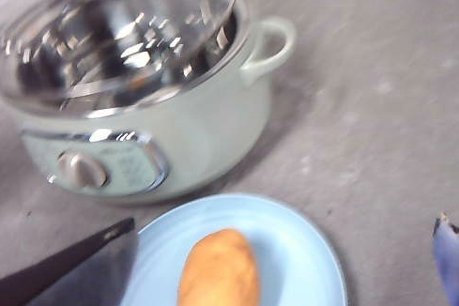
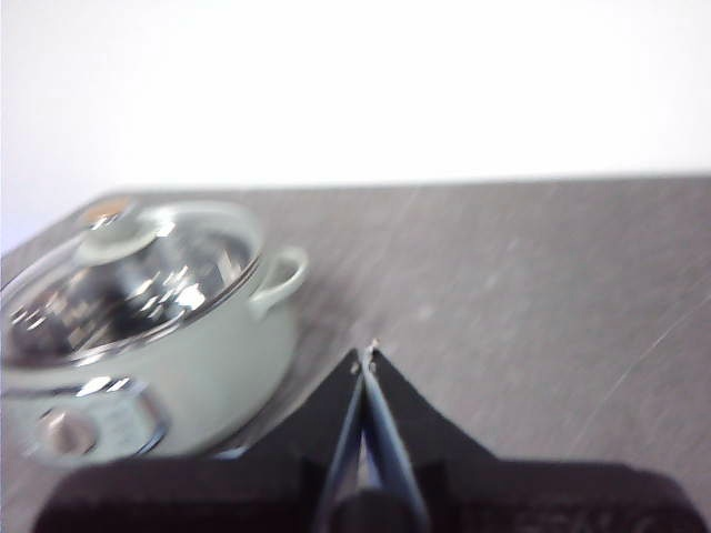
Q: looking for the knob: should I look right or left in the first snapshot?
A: left
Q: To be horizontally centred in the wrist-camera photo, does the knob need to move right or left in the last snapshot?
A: right
